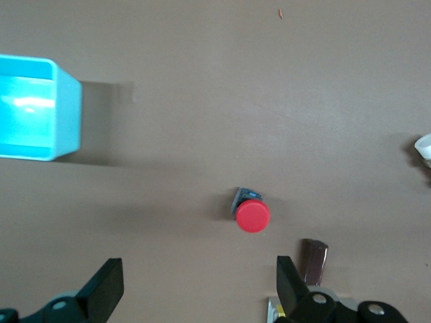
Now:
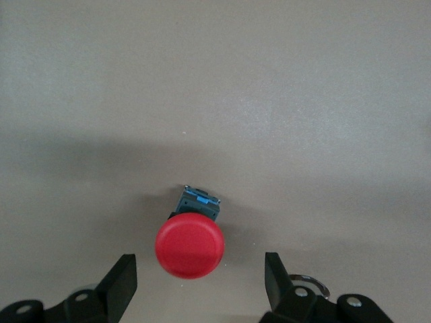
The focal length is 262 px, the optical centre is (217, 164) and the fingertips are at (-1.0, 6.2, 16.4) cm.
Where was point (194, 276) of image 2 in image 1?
[256, 231]
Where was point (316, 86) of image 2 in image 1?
[312, 125]
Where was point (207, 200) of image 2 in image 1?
[254, 194]
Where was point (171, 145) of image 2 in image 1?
[229, 164]
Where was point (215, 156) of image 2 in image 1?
[256, 169]
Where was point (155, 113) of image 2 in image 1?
[219, 146]
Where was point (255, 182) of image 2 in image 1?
[280, 183]
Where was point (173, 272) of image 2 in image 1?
[245, 229]
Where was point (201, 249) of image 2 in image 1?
[259, 217]
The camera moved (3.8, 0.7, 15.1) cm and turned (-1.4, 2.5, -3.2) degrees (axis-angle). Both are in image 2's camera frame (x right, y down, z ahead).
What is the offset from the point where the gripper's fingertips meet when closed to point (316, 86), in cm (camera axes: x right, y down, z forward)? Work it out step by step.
Match in image 1: (312, 125)
Lens distortion: small
With the camera's turn undone = (312, 125) rotated by (1.4, -2.5, 3.2) degrees = (302, 124)
Disparity in y = 124 - 86 = 38 px
Pixels from centre = 124 - 164 = -40 px
Depth = (focal length · move down - pixels from centre · move ahead) / disparity = (262 · 0.7 - (-40) · 15.1) / 38 = (183.4 - (-604)) / 38 = 787.4 / 38 = 20.7 cm
Right of the camera = (x - centre x) · depth / focal length = (316 - 217) · 20.7 / 262 = 7.8 cm
Down from the camera = (y - centre y) · depth / focal length = (86 - 164) · 20.7 / 262 = -6.2 cm
From the fingertips = (right, down, depth) - fingertips = (7.8, -6.2, 20.7) - (-1.0, 6.2, 16.4) = (8.8, -12.4, 4.3) cm
Between the fingers? no
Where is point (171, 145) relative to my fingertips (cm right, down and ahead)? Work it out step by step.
Match in image 1: (229, 164)
Lens distortion: small
With the camera's turn undone = (229, 164) rotated by (1.4, -2.5, 3.2) degrees = (218, 158)
Disparity in x = 218 - 171 = 47 px
Pixels from centre = 218 - 217 = 1 px
Depth = (focal length · move right - pixels from centre · move ahead) / disparity = (262 · 3.8 - 1 · 15.1) / 47 = (995.6 - 15.1) / 47 = 980.5 / 47 = 20.9 cm
Right of the camera = (x - centre x) · depth / focal length = (171 - 217) · 20.9 / 262 = -3.7 cm
Down from the camera = (y - centre y) · depth / focal length = (145 - 164) · 20.9 / 262 = -1.5 cm
From the fingertips = (right, down, depth) - fingertips = (-3.7, -1.5, 20.9) - (-1.0, 6.2, 16.4) = (-2.7, -7.7, 4.5) cm
Between the fingers? no
